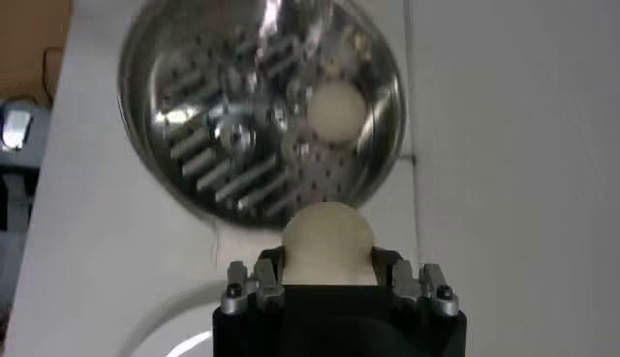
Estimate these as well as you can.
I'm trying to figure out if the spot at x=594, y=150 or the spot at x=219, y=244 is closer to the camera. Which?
The spot at x=594, y=150.

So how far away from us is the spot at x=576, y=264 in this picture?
The depth is 335 mm.

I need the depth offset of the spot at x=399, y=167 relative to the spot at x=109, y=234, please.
My estimate is 170 mm.

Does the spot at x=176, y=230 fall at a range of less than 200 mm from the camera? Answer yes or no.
No

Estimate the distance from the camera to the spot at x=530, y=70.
It's 417 mm away.

